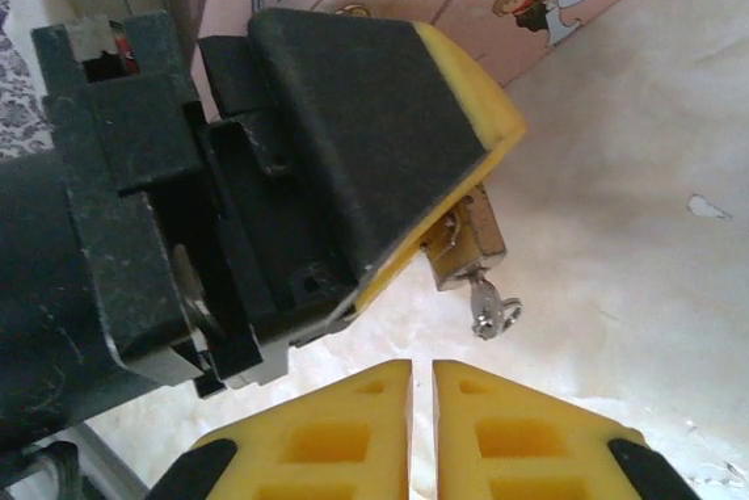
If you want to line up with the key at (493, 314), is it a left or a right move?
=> right
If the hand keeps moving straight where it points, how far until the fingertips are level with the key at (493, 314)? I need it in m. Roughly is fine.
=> about 0.04 m
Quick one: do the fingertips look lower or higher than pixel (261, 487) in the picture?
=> higher
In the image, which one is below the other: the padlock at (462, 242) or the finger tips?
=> the finger tips
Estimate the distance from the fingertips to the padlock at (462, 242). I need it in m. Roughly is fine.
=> about 0.04 m
